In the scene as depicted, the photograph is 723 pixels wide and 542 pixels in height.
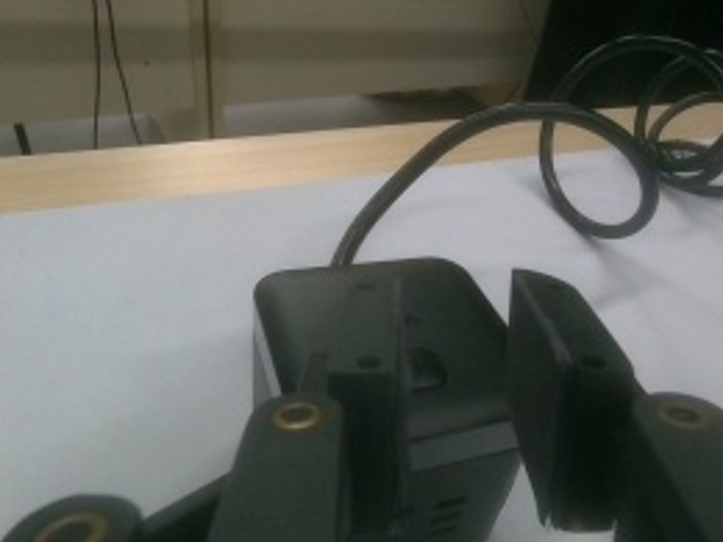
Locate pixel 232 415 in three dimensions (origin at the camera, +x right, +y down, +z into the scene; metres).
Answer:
(-0.041, 0.046, 0.192)

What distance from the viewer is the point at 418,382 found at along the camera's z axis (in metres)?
0.131

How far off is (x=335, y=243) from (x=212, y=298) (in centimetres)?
6.3

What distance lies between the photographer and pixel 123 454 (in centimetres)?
17.8

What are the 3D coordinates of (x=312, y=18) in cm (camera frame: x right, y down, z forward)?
(-10.8, -57.1, 138.1)

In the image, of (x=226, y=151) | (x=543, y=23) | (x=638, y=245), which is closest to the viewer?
(x=638, y=245)

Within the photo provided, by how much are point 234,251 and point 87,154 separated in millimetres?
153

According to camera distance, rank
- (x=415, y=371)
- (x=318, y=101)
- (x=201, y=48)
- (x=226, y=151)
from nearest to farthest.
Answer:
1. (x=415, y=371)
2. (x=226, y=151)
3. (x=201, y=48)
4. (x=318, y=101)

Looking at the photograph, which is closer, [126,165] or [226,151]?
[126,165]

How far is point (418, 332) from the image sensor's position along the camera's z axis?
0.145 m

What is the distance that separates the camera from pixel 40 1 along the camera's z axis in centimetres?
114.5

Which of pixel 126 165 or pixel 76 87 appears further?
pixel 76 87

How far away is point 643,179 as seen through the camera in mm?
233

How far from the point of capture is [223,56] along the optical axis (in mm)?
1355

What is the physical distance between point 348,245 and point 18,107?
1.254 meters

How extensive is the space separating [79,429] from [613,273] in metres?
0.227

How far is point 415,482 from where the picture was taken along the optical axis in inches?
5.13

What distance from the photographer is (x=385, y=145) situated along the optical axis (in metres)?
0.403

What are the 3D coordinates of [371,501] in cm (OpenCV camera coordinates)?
(0.1, 3.1, 8.0)

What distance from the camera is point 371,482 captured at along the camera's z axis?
0.080 meters

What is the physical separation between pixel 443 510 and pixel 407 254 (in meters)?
0.145

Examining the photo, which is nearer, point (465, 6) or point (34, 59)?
point (34, 59)

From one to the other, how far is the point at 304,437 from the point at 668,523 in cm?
3.9
